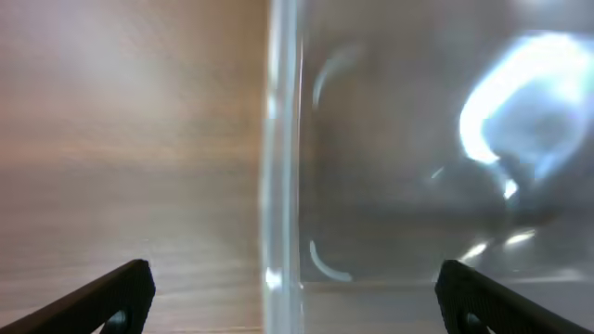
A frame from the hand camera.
In the pointing direction, the distance still to close between the jaws and the container @ (428, 161) is 8.8 cm.
Compared with the jaws, the container @ (428, 161) is off to the right.
